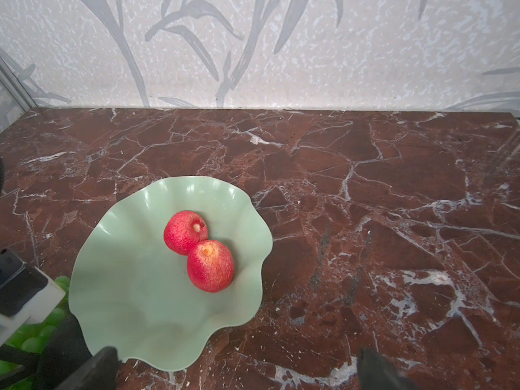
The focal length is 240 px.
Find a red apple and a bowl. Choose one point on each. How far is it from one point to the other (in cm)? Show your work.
Red apple: pixel (186, 231), depth ≈ 30.5 cm
Bowl: pixel (138, 305), depth ≈ 30.4 cm
Offset in the image plane ≈ 10.4 cm
Depth offset = 30.5 − 30.4 = 0.1 cm
Straight-line distance = √(offset in the image plane² + depth offset²) = √(10.4² + 0.1²) = 10.4 cm
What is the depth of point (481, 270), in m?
0.282
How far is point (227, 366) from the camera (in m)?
0.260
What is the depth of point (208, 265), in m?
0.274
